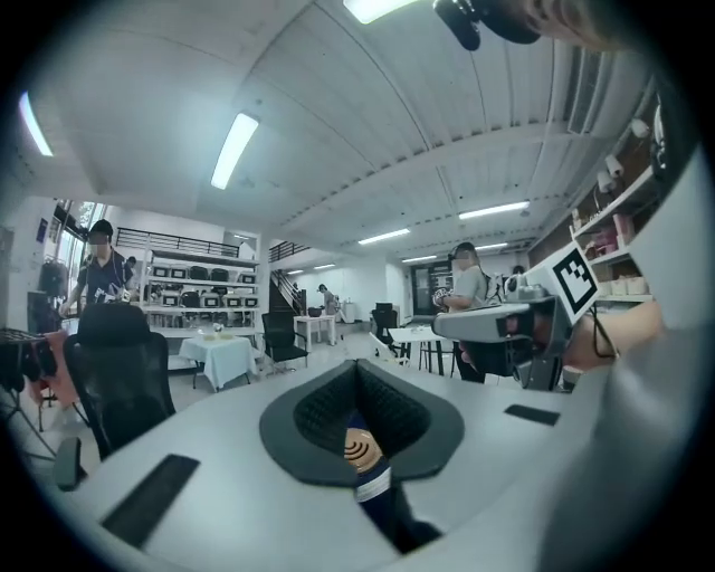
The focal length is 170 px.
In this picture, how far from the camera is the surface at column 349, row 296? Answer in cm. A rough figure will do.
558 cm.
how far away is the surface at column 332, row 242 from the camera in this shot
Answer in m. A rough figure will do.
4.83 m.
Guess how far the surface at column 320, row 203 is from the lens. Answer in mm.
2809 mm.
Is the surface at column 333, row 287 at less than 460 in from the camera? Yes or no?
Yes.
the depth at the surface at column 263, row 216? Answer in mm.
3065 mm.
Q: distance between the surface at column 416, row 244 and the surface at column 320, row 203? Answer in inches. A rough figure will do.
135 in.
